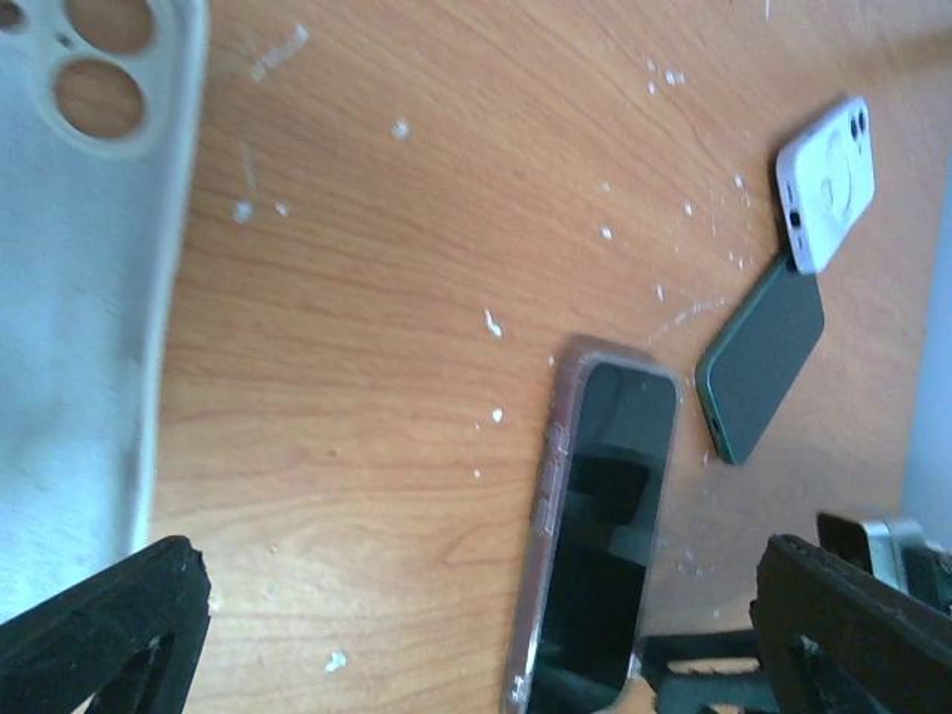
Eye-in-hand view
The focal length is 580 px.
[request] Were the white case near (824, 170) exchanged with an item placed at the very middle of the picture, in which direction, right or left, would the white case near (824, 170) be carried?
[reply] left
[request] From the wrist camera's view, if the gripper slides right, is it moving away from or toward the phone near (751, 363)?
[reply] toward
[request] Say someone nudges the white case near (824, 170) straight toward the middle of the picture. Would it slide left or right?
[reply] left
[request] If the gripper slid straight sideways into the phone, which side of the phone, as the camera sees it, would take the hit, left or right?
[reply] left
